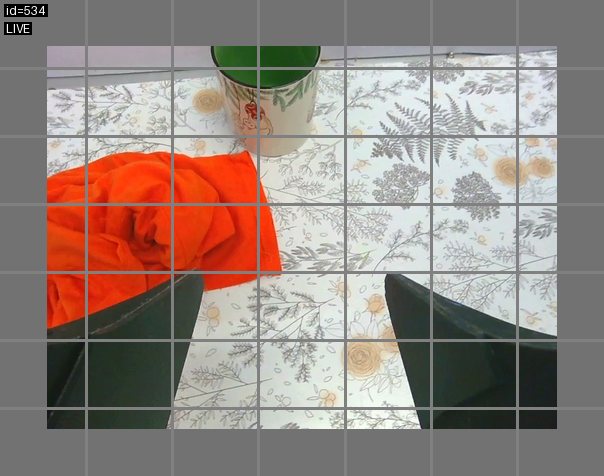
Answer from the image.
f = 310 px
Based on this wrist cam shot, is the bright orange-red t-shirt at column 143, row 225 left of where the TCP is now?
Yes.
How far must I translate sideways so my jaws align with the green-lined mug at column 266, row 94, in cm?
2.6 left
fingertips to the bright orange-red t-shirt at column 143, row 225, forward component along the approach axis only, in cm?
11.8
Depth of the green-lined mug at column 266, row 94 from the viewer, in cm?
27.9
